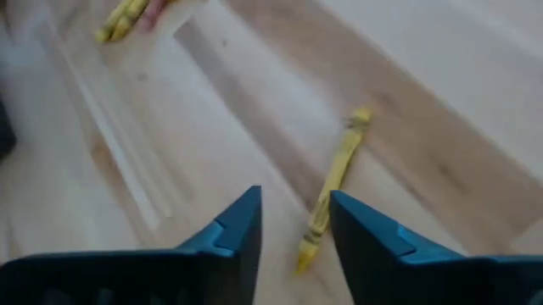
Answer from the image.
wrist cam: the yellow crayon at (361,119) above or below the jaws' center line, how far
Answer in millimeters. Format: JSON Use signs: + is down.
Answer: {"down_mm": -21}
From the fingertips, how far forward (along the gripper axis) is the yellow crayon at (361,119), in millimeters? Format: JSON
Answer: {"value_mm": 48}
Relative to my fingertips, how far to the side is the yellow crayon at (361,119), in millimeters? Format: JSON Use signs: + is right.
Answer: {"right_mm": 34}
